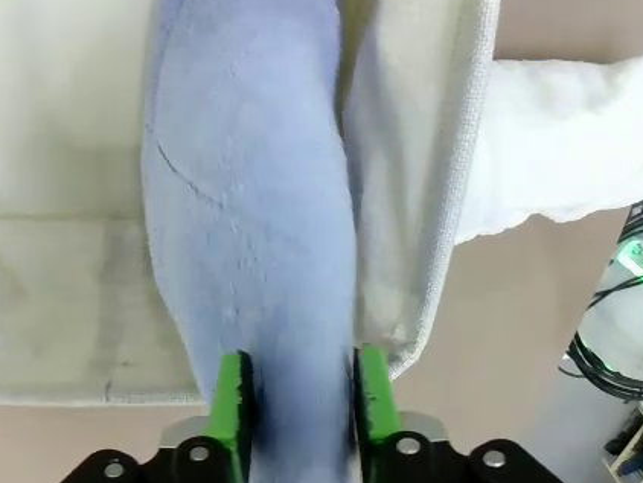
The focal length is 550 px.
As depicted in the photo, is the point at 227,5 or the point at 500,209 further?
the point at 500,209

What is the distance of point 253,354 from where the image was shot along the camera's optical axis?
14.9cm

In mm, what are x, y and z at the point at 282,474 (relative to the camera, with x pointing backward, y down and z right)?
(-132, 59, -9)

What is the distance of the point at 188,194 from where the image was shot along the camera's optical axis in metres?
0.178

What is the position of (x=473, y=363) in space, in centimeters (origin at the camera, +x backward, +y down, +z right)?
(-47.9, 10.9, 13.7)

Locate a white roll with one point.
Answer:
(581, 142)

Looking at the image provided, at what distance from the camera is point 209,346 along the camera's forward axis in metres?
0.166

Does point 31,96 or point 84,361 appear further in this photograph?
point 31,96

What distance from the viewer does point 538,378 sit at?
1.742 ft

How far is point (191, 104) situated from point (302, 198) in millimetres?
56

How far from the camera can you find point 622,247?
0.640 meters

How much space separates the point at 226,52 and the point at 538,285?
1.170 feet

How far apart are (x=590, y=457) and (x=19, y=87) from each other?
11.272ft

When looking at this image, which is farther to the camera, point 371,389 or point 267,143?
point 267,143

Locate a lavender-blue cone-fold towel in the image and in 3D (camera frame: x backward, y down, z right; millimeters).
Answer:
[247, 218], at (-164, -7, -22)

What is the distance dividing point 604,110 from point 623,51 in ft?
0.377

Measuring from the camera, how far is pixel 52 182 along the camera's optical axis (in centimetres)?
27.8

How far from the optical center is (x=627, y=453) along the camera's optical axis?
2676 mm

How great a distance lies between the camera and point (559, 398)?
7.509ft
